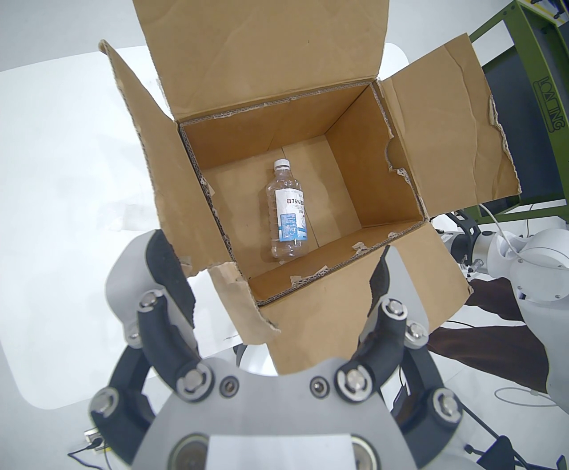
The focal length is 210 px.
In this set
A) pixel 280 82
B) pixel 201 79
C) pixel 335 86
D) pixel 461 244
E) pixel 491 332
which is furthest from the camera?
pixel 491 332

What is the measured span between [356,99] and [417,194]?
0.186 meters

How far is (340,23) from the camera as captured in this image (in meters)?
0.237

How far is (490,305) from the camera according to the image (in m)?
0.771

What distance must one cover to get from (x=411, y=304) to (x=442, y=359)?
1.870 metres

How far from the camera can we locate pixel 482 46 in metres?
1.655

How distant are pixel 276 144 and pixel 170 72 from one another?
0.236m

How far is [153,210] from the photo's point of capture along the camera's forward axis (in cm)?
36.7

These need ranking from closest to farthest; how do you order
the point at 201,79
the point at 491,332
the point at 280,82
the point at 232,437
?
1. the point at 232,437
2. the point at 201,79
3. the point at 280,82
4. the point at 491,332

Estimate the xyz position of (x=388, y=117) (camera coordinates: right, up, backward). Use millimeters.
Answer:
(173, 183, -318)

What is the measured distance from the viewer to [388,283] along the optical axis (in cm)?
9.7

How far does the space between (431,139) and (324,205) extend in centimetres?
21.5

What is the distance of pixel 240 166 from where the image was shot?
0.411m

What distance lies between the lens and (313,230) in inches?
17.47

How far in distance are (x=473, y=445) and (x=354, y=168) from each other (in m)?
2.266

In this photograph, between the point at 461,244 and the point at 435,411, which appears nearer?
the point at 435,411

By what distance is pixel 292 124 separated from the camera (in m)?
0.353

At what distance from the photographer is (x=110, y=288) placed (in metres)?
0.080

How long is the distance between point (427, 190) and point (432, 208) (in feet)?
0.095

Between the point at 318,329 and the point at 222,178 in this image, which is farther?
the point at 222,178

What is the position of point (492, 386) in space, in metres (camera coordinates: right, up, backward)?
(1.627, -1.132, -1.416)

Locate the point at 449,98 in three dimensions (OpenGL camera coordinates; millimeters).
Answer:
(219, 175, -250)

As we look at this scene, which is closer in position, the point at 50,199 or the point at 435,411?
the point at 435,411
